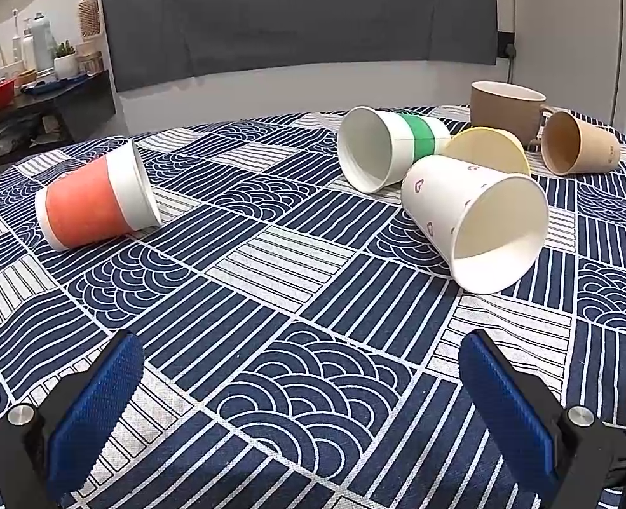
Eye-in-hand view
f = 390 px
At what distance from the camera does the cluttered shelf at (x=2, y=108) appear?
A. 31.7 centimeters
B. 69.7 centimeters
B
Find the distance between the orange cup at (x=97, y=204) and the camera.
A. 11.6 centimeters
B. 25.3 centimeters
B
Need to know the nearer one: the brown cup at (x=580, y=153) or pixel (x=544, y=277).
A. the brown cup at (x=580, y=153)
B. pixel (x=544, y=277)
B
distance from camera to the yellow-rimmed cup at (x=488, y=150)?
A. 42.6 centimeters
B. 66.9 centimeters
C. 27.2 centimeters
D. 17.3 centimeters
C
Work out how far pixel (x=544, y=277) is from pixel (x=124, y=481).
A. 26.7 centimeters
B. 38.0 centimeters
A
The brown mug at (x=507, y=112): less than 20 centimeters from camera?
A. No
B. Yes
A
